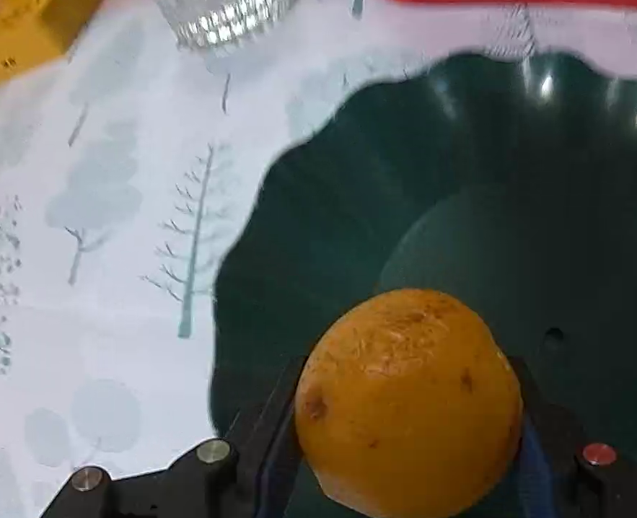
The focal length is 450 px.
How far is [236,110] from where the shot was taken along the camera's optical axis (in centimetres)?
21.9

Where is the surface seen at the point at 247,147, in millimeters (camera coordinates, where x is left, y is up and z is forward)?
(35, 53, 207)

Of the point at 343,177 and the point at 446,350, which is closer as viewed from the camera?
the point at 446,350

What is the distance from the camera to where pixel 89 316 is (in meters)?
0.195

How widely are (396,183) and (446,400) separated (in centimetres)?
10.7

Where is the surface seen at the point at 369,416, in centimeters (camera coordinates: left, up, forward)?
(-0.9, -3.0, 7.9)

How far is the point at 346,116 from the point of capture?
0.551ft

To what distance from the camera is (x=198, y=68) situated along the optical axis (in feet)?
0.786

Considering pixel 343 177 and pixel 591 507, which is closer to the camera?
pixel 591 507

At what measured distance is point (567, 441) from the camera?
0.241 ft

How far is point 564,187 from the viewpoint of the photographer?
15.6cm

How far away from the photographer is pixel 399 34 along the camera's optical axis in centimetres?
21.6

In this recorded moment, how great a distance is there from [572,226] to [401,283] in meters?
0.071

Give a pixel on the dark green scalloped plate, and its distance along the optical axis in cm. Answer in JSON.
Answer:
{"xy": [547, 172], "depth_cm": 16.0}

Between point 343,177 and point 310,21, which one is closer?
point 343,177

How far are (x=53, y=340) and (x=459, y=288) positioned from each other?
19.5 centimetres

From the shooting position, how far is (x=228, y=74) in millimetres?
231

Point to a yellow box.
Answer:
(21, 28)

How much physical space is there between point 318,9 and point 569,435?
0.254 m
